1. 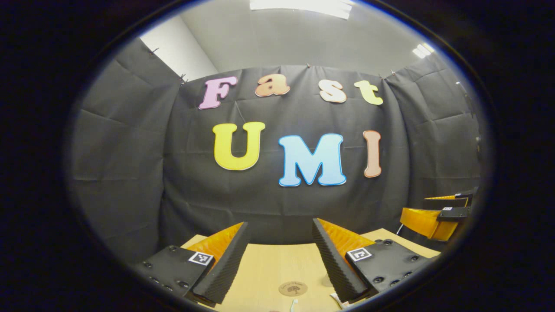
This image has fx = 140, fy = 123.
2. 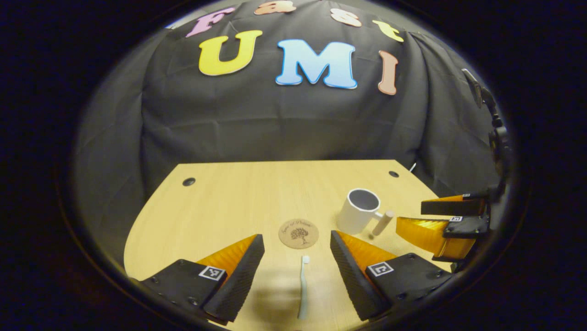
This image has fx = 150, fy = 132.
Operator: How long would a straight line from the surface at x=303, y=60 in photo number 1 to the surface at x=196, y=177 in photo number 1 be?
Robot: That's roughly 2012 millimeters.
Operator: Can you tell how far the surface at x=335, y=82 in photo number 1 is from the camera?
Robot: Roughly 833 millimeters.
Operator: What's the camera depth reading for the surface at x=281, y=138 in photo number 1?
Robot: Approximately 860 millimeters.
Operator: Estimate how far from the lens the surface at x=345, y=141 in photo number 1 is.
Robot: About 797 millimeters from the camera.
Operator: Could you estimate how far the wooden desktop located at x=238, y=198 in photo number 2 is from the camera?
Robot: That's 463 millimeters.
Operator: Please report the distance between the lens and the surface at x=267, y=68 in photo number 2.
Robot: 540 millimeters.
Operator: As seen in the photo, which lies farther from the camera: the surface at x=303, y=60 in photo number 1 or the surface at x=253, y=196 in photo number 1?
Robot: The surface at x=303, y=60 in photo number 1 is further.
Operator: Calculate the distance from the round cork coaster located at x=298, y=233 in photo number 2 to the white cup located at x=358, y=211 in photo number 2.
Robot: Somewhere around 161 millimeters.
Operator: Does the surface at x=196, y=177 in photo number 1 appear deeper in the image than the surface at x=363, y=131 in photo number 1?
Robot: Yes.
